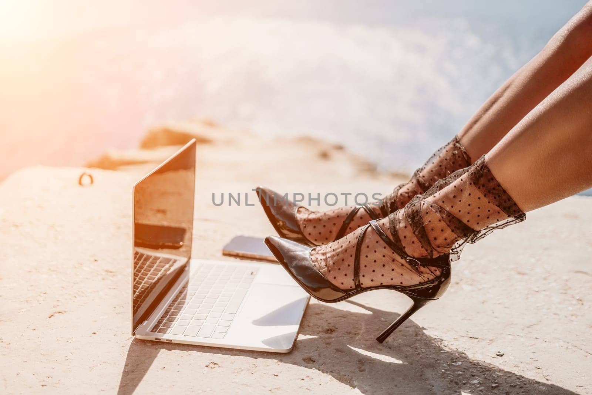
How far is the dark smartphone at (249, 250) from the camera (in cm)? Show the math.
Edges: (222, 251), (276, 258)
True size across the line of sight ≈ 15.8 cm
Apparent size = √((276 − 222)² + (258 − 251)²) = 54 px
Focal length ≈ 470 px
Distance = focal length × true size / apparent size = 470 × 15.8 / 54 = 137.5 cm
